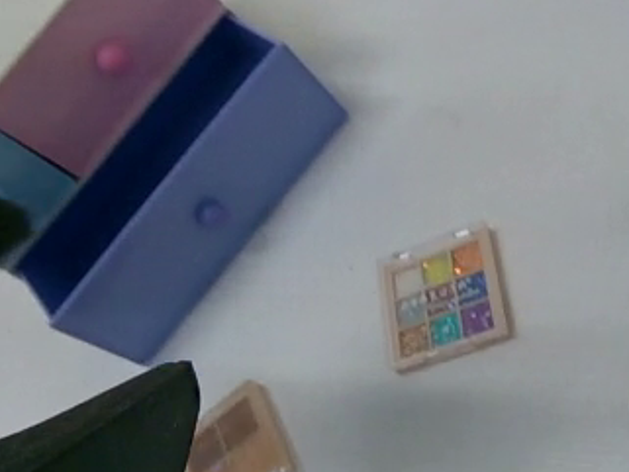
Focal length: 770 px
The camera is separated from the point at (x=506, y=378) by 38 centimeters.
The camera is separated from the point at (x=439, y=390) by 40 centimeters.
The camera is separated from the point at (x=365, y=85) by 55 centimeters.
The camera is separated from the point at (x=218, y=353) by 51 centimeters.
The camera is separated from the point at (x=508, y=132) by 45 centimeters.
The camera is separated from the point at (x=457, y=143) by 47 centimeters.
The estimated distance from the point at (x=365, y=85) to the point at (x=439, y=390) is 24 centimeters.
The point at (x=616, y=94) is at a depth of 42 centimeters.
